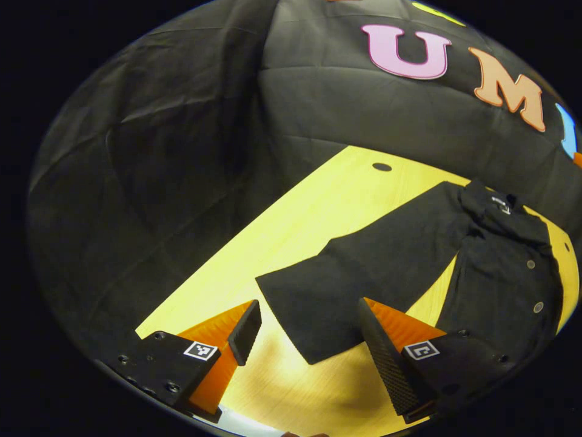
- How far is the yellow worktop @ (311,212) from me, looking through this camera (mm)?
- approximately 299 mm
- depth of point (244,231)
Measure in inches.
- approximately 10.8 in
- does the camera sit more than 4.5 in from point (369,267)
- yes
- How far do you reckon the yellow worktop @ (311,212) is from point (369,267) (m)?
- approximately 0.134 m
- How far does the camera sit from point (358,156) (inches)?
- approximately 19.2 in
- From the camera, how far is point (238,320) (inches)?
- approximately 4.1 in
